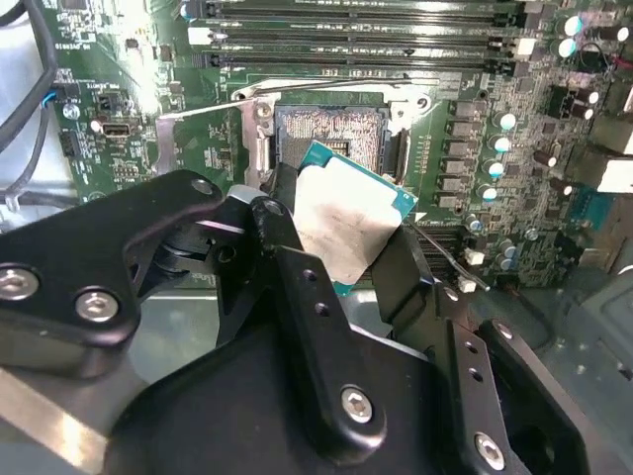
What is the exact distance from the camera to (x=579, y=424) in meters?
0.09

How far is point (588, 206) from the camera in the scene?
0.23m

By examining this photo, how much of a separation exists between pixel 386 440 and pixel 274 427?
0.067ft

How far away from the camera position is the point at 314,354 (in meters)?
0.07

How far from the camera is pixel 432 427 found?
74 millimetres

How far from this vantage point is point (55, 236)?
68mm

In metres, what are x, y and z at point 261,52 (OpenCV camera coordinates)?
(-0.026, -0.090, 0.191)

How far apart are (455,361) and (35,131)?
24.9 centimetres

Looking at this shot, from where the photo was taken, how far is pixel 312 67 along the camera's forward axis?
0.20 metres

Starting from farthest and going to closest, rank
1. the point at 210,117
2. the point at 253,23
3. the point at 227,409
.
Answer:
1. the point at 210,117
2. the point at 253,23
3. the point at 227,409

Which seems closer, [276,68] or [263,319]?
[263,319]

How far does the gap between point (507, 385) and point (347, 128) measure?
14.8cm

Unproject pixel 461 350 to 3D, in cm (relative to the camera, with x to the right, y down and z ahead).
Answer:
(3.4, 2.7, 9.1)

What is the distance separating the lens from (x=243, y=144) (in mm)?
199

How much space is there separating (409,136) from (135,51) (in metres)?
0.14

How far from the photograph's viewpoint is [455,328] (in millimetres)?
99

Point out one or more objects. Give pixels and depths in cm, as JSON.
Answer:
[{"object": "cpu", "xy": [348, 219], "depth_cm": 14.6}, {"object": "socket", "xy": [332, 129], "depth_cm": 20.9}]
